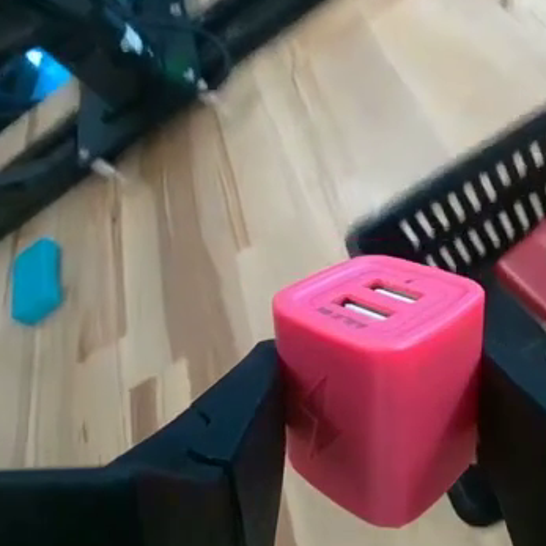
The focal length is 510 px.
Which border of the frame, left or right, lies furthest from the pink-red charger block at (376,375)?
Answer:
left
Should someone behind the camera, looking the same way, grab the pink-red charger block at (376,375) with their left or right hand if they want to reach across their body?
Answer:
left
